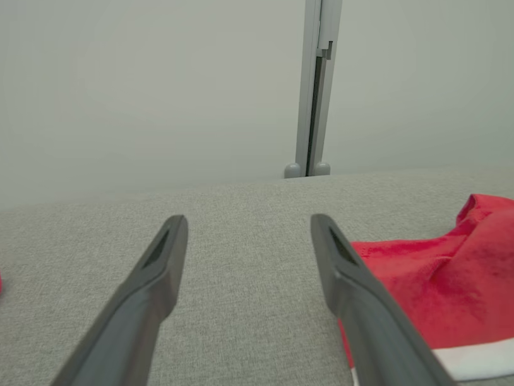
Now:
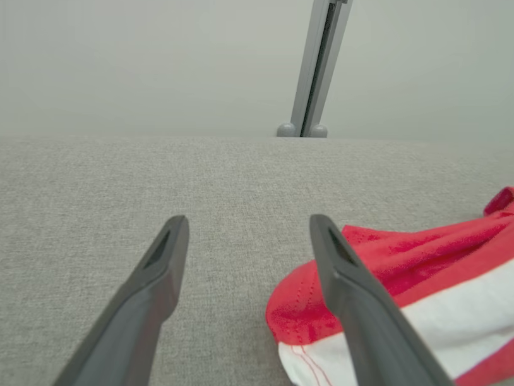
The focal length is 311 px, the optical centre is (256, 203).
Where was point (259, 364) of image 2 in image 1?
[269, 343]
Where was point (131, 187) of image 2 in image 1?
hidden
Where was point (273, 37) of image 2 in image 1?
[271, 94]
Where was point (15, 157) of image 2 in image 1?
[77, 217]
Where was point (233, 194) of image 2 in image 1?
[245, 229]
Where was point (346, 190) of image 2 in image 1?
[335, 217]
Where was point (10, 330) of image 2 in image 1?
hidden
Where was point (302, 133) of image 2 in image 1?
[307, 171]
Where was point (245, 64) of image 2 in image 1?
[250, 118]
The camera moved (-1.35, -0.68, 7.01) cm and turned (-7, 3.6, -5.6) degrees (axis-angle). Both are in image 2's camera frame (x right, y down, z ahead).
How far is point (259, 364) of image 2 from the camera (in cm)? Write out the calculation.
Match in image 1: (269, 343)
Lens distortion: small
Without the rotation = (269, 343) rotated by (7, -3.6, 5.6) degrees = (238, 299)
Shift in y = 299 - 364 = -65 px
Pixels from centre = 299 - 203 = 96 px
Depth = (focal length × move down - pixels from centre × move ahead) / shift = (311 × (-0.68) - 96 × 7.01) / (-65) = (-211.48 - 672.96) / (-65) = -884.44 / (-65) = 13.6 cm
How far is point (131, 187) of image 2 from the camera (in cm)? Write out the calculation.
Match in image 1: hidden, so can't triangulate
Estimated depth ≈ 23.3 cm
